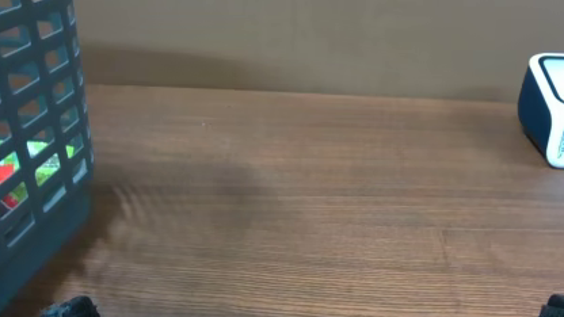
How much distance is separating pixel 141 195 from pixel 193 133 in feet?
0.409

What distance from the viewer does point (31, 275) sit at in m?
0.327

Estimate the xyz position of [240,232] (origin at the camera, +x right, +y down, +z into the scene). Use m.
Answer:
(-0.033, 0.062, 0.370)

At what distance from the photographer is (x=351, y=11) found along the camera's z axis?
56.2cm

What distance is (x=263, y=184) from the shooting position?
42.9 cm

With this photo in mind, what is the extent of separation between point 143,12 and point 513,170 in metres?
0.500

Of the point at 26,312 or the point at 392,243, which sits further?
the point at 392,243

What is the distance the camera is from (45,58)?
298mm

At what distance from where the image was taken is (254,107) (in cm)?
57.9

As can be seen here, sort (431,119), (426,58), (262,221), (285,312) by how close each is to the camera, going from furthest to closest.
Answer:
(426,58) > (431,119) > (262,221) > (285,312)

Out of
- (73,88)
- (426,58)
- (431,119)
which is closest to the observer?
(73,88)

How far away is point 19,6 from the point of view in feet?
0.875

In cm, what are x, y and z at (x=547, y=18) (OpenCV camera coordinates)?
(33.4, -17.7, 52.5)

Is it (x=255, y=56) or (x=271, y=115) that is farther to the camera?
(x=255, y=56)

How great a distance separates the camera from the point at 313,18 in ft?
1.881

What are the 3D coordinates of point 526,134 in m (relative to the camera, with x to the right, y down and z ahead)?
(0.294, -0.029, 0.502)

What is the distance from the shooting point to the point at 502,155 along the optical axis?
0.464 metres

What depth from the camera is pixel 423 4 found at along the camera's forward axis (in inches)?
21.36

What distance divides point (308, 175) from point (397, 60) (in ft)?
0.805

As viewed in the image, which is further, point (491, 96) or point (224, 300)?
point (491, 96)

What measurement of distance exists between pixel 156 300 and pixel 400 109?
1.275 feet

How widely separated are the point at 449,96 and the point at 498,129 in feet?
0.338

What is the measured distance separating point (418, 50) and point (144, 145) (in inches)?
14.33
